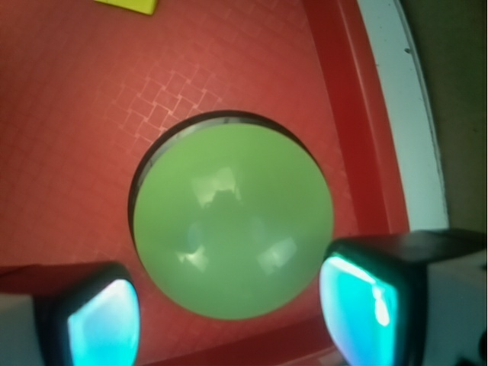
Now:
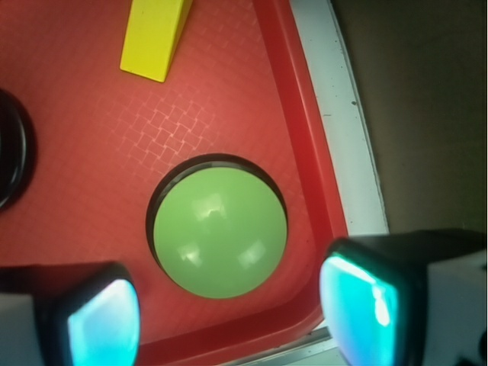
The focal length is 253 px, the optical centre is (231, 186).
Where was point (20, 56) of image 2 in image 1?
out of view
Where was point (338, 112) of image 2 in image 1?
[388, 61]
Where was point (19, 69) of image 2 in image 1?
out of view
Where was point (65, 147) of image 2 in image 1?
[21, 108]
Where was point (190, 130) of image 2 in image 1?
[189, 80]
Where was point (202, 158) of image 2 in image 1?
[206, 115]
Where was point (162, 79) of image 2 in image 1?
[149, 11]
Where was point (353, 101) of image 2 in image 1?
[406, 48]
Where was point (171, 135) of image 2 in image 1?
[162, 88]
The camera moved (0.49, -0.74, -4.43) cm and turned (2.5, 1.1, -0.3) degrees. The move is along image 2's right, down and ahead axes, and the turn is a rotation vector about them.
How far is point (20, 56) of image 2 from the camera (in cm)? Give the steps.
Same point in image 1: out of view, so can't triangulate
Depth ≈ 14.4 cm
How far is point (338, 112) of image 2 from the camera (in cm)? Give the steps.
Same point in image 1: (388, 61)
Lens distortion: too large to triangulate
Depth ≈ 17.2 cm
